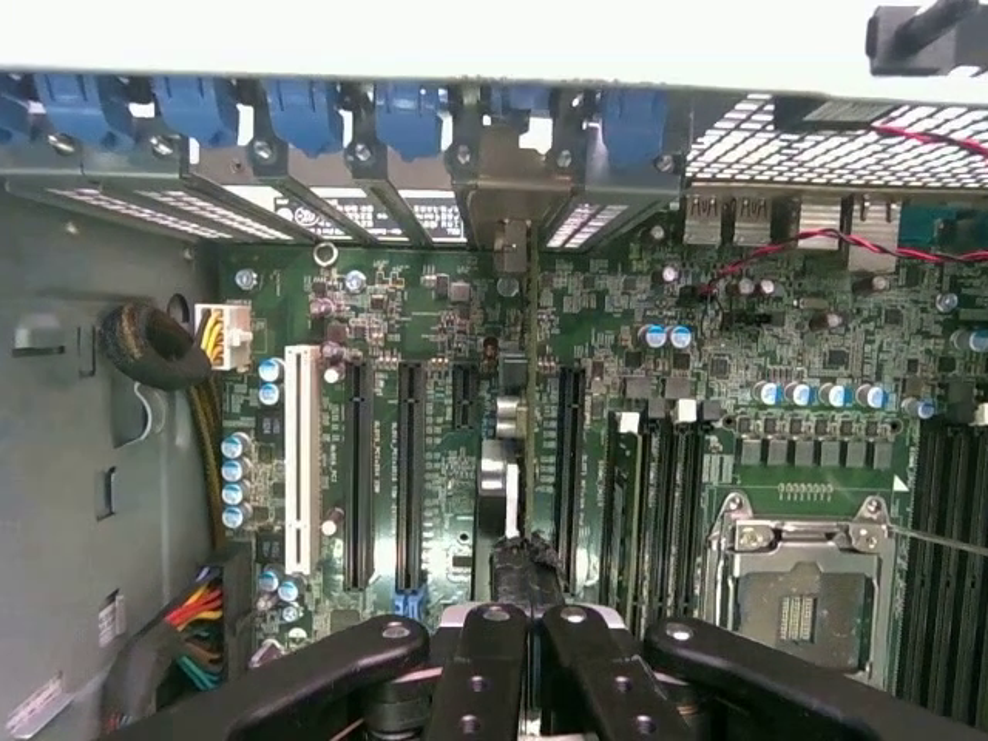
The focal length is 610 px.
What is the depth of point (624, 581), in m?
0.274
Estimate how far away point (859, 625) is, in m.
0.277
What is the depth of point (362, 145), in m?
0.139
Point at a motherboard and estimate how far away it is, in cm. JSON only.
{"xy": [707, 425], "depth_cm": 25.6}
